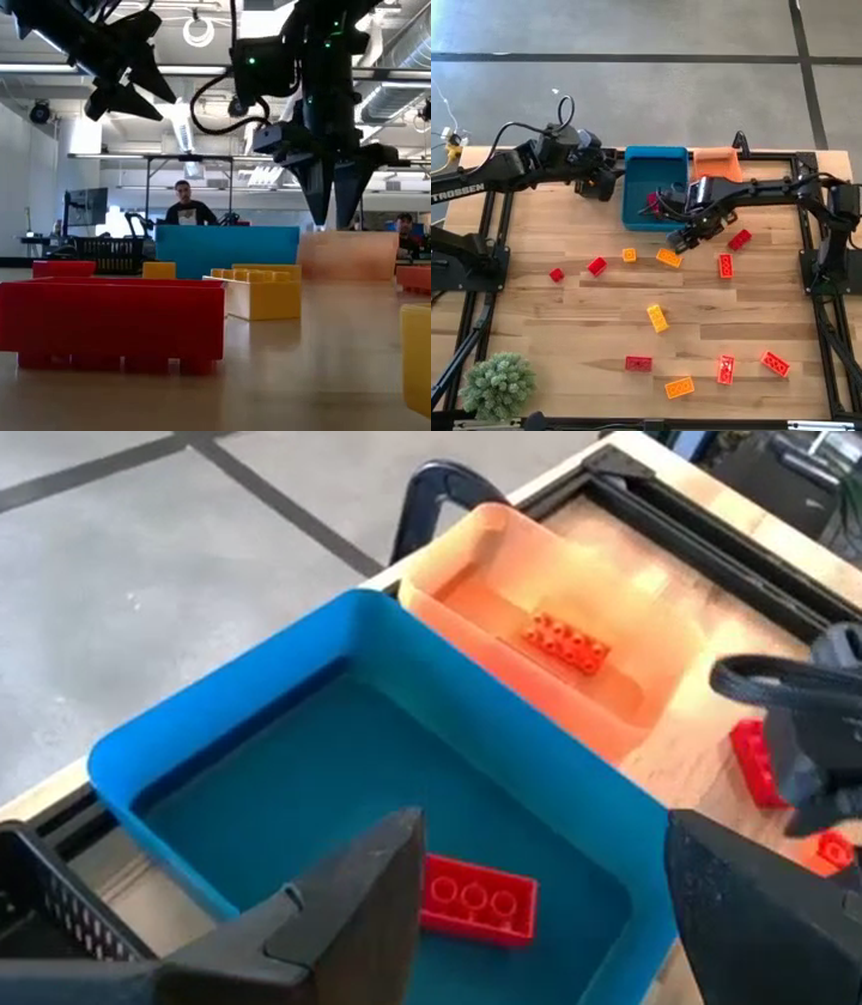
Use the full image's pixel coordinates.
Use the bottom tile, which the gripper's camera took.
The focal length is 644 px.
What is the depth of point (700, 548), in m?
0.61
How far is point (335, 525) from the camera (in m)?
1.96
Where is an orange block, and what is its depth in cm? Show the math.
Pixel: (565, 646)
Edge pixels: (529, 624), (602, 664)
Size in the image = √((602 - 529)² + (664 - 624)²) = 83 px
Actual size ≈ 6.3 cm
Distance = focal length · actual size / size in the image = 644 · 6.3 / 83 = 48.9 cm
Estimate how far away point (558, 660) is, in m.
0.49
